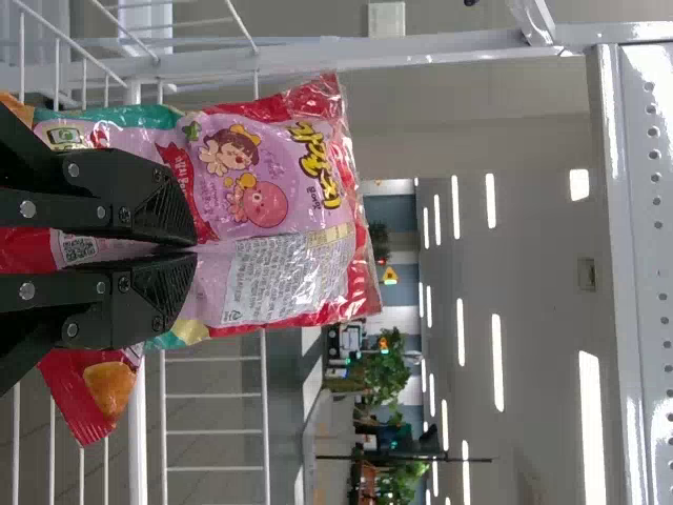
What distance is the spot at (266, 211) from the camera at?
Around 22.0 cm
What distance is the spot at (191, 168) from the camera at?
Around 21.0 cm
What distance is the spot at (227, 213) from the camera at?
Around 21.3 cm
What distance is the spot at (470, 95) from the camera at?
Around 128.5 cm
